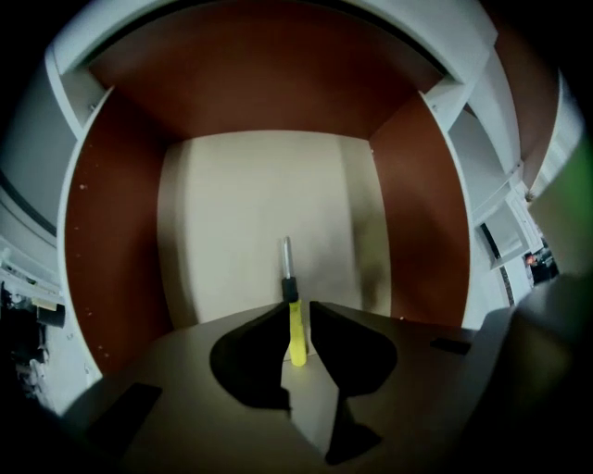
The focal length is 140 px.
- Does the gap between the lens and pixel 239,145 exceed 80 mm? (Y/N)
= Y.
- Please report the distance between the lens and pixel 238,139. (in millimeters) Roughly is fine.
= 132
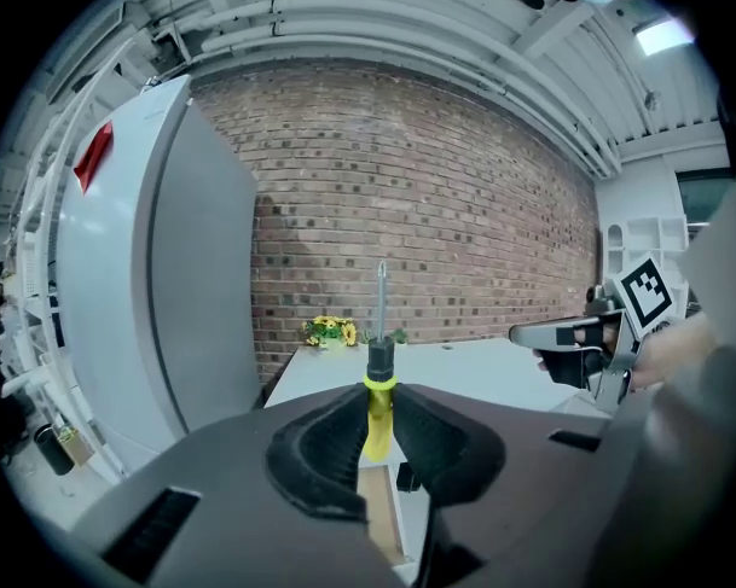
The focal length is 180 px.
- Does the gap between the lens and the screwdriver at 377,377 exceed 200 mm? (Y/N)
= N.
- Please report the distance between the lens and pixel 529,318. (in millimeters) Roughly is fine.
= 1032
